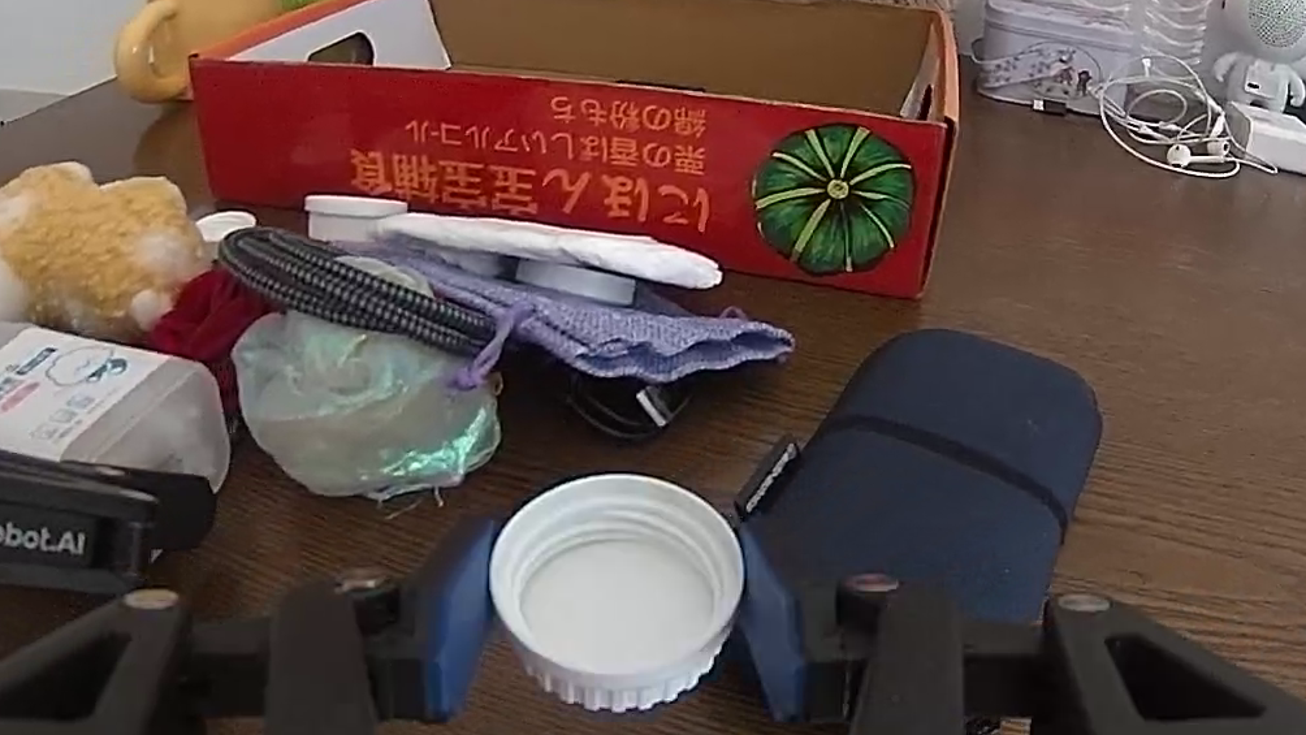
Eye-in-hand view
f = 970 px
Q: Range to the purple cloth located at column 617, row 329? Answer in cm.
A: approx. 25.6 cm
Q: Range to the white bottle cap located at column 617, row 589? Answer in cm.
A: approx. 12.0 cm
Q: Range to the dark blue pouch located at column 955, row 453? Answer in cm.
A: approx. 22.6 cm
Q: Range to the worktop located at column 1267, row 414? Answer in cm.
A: approx. 28.7 cm
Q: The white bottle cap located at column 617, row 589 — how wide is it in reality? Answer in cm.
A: approx. 3.1 cm
